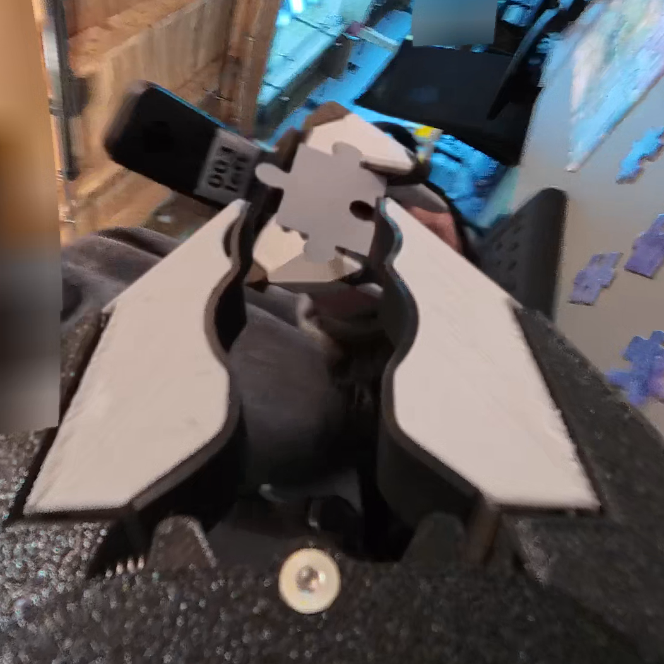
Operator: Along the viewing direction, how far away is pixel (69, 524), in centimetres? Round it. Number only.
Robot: 6
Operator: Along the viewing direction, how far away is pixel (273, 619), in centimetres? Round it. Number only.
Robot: 5
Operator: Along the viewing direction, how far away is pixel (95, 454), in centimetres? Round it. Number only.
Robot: 7
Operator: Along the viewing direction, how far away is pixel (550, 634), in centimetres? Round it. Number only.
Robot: 5
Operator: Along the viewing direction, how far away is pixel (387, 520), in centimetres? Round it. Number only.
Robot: 32
